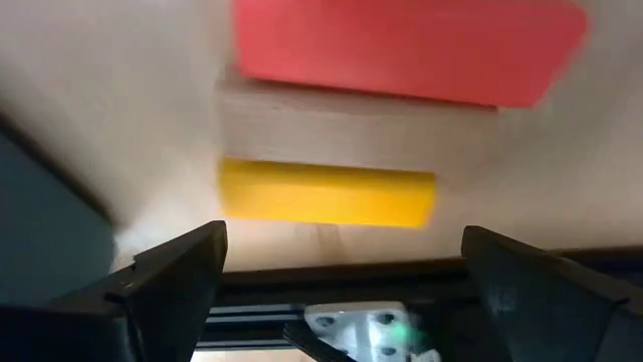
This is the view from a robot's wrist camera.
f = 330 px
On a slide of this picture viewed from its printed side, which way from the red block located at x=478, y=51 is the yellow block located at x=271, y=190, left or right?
Left.
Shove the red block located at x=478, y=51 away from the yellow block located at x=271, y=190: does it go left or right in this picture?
Right.
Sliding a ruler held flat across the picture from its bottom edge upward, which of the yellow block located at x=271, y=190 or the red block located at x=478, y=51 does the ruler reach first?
The yellow block.
